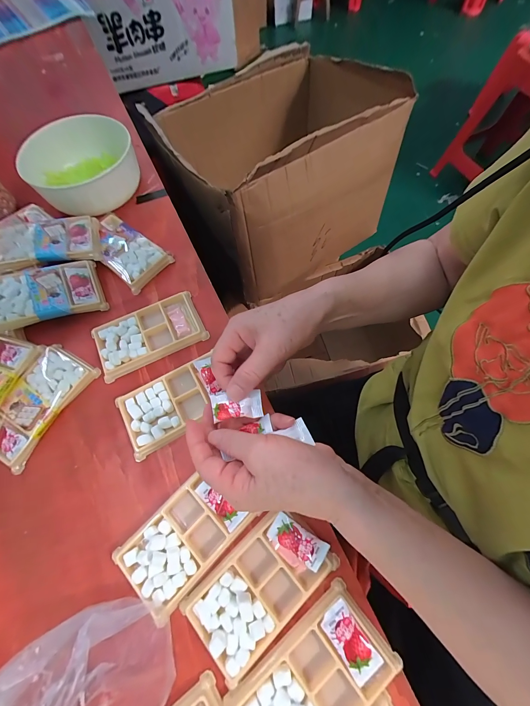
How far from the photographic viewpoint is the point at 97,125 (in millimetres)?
447

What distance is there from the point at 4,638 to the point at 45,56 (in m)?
1.036

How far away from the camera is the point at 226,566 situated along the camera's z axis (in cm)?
27.2

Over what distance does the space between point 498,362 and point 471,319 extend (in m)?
0.042

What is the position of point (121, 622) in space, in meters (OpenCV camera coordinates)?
(-0.125, 0.235, 0.248)

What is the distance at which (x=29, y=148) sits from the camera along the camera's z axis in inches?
17.20

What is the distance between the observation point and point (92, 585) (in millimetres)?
279

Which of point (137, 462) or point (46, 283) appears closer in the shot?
point (137, 462)

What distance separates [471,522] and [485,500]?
0.097 feet

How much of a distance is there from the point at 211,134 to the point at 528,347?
0.873m

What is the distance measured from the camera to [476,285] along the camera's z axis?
235 mm

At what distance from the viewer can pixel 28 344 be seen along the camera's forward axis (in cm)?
36.2

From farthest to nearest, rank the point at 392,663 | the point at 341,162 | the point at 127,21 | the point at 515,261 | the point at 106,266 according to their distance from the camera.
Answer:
the point at 127,21 > the point at 341,162 > the point at 106,266 > the point at 392,663 > the point at 515,261

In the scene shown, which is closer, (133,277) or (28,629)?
(28,629)

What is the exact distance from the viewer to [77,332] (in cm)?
38.7

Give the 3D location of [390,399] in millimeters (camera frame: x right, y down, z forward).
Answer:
(173, 64, 391)

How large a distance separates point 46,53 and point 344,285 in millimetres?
904

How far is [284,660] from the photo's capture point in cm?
24.8

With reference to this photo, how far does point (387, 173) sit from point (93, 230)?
668mm

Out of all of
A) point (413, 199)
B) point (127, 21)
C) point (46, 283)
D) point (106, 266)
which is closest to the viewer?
point (46, 283)

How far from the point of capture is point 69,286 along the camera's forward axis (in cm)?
38.3

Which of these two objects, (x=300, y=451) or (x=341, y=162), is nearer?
(x=300, y=451)

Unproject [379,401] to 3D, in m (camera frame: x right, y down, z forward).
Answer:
(0.162, 0.068, 0.402)
